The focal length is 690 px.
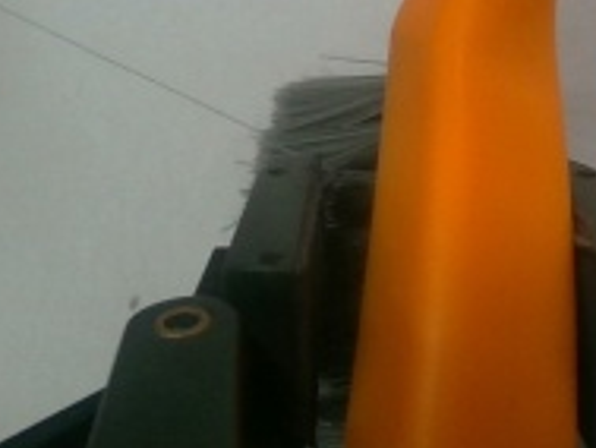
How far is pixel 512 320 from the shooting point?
0.07m

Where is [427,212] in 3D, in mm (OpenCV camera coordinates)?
(15, -1, 78)

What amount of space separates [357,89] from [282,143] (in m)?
0.02

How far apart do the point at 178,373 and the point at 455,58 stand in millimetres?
51

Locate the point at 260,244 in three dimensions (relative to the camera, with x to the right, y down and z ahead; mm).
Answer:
(-4, 2, 78)

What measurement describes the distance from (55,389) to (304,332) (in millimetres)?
106

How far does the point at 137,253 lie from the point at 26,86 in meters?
0.08

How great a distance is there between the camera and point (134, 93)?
18.6cm

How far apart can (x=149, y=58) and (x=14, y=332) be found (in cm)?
7.8

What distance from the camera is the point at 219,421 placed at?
0.06 metres

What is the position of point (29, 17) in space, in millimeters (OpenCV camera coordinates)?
(-85, -66, 223)

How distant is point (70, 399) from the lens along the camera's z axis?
0.521 ft

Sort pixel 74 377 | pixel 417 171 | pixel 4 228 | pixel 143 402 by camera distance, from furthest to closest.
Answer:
1. pixel 4 228
2. pixel 74 377
3. pixel 417 171
4. pixel 143 402

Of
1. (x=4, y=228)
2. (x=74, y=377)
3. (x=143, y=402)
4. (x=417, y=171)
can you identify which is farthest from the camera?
(x=4, y=228)

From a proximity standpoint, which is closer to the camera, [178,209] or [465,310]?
[465,310]

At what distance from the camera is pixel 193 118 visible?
173 mm

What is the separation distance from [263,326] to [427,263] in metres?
0.02

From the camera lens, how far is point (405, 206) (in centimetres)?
8.1

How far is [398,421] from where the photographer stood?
70 millimetres

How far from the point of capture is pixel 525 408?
70 mm

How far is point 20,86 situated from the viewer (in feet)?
0.69

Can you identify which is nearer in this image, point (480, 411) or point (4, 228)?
point (480, 411)
